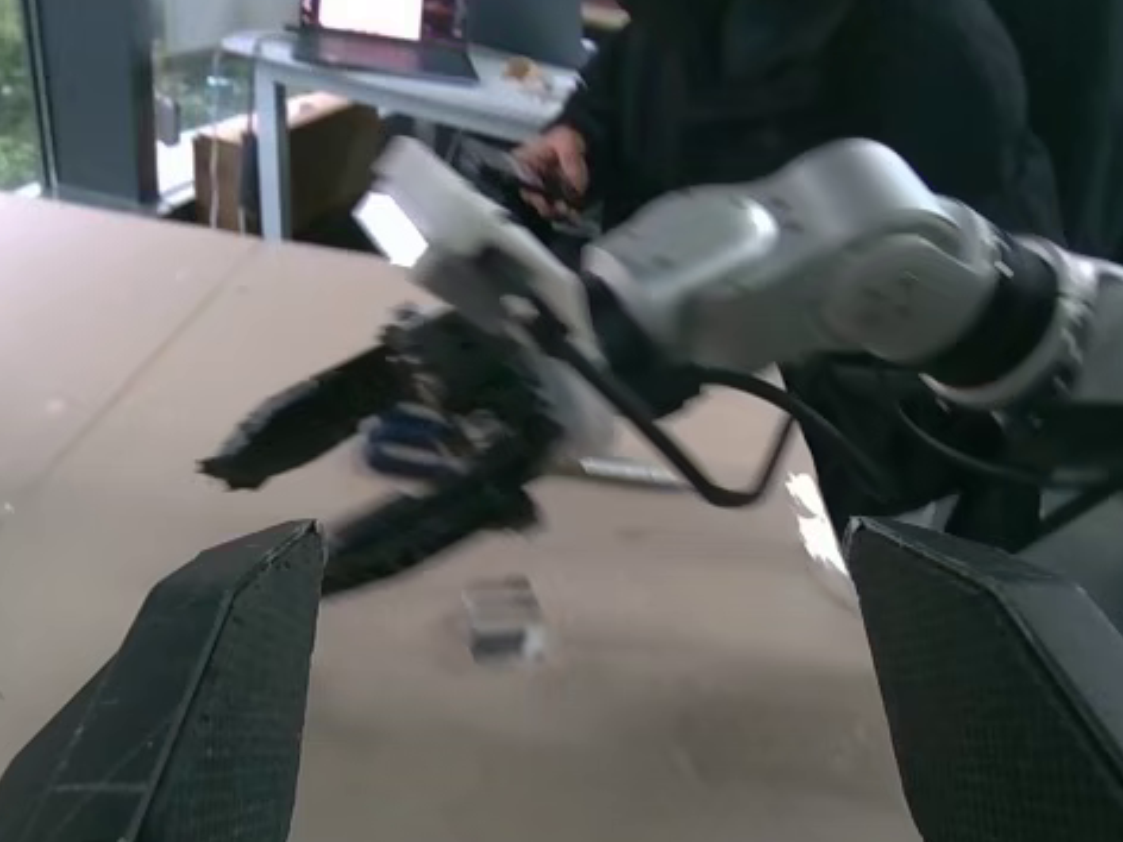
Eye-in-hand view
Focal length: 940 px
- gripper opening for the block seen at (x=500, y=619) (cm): 3.0
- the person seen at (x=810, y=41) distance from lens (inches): 33.7
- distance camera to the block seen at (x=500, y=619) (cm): 35.8
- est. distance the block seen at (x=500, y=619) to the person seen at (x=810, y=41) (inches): 29.0
